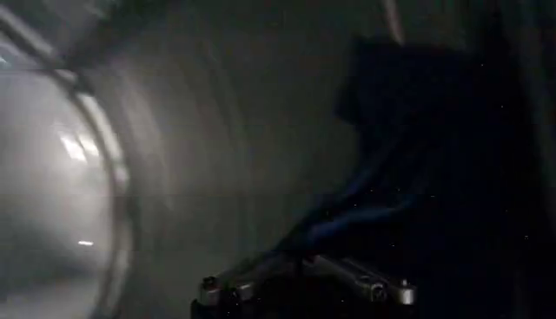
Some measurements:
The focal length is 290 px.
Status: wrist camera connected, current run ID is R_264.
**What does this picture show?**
A dim close-up shows a dark blue piece of fabric above a gripper, with a shiny, curved, round-edged surface on the left.

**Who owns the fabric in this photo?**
I can't tell who owns it from the photo.

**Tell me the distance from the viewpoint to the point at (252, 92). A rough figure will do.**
18 cm

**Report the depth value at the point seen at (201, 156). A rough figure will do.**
18 cm

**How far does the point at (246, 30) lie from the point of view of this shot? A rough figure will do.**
17 cm

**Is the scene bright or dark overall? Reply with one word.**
Dark

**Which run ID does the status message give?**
R_264

